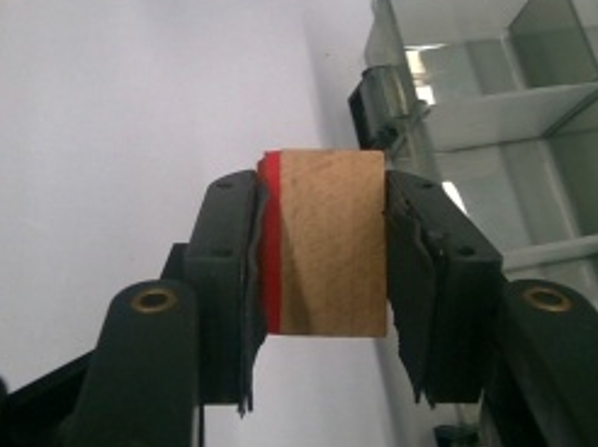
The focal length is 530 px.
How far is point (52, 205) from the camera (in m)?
0.190
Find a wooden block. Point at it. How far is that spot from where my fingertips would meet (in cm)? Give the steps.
Where the fingertips would meet: pixel (318, 210), depth ≈ 11.2 cm
Wooden block: pixel (322, 258), depth ≈ 8.4 cm
Forward = object depth - fingertip depth = 8.4 - 11.2 = -2.8 cm
Right of the fingertips ≈ -0.2 cm
Down from the fingertips ≈ 0.6 cm
Straight-line distance = √(forward² + right² + down²) = √((-2.8)² + (-0.2)² + 0.6²) = 2.9 cm
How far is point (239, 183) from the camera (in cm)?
8.8
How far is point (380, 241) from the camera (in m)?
0.085
